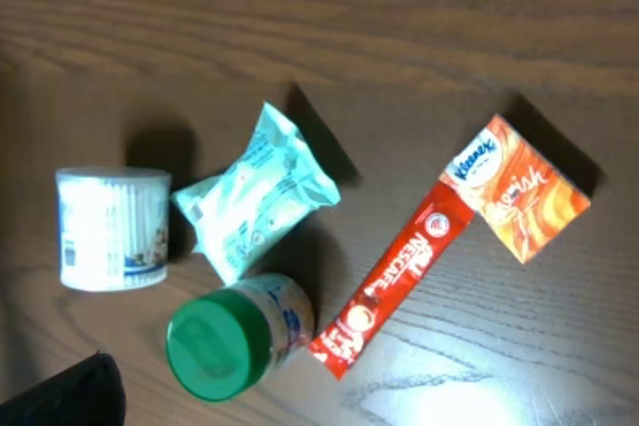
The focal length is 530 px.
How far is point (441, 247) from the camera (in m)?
0.34
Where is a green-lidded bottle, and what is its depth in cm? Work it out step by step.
Location: (239, 329)
Endpoints: (175, 372), (303, 291)
Apparent span = √((303 − 175)² + (372 − 291)²) = 151 px
True span ≈ 9.7 cm
Distance from the camera = focal length × true span / apparent span = 530 × 9.7 / 151 = 34.0 cm
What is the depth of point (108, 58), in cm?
44.4
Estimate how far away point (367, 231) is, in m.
0.36
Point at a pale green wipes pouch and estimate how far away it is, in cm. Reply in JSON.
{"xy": [242, 207], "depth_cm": 36.6}
